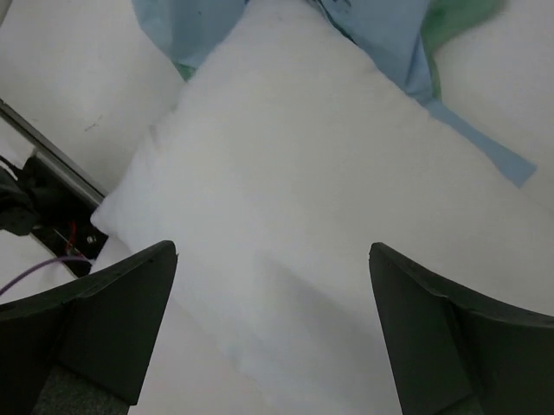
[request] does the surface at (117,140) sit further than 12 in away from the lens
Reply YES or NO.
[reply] YES.
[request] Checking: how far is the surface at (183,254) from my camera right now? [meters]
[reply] That's 0.286 m.
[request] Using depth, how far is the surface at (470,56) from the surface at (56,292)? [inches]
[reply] I'd say 16.9 in.
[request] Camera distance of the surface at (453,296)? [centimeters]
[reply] Looks like 8.6 cm.
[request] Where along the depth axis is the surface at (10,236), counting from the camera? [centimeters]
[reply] It's 56.2 cm away.
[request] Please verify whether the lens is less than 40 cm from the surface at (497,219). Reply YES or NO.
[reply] YES.
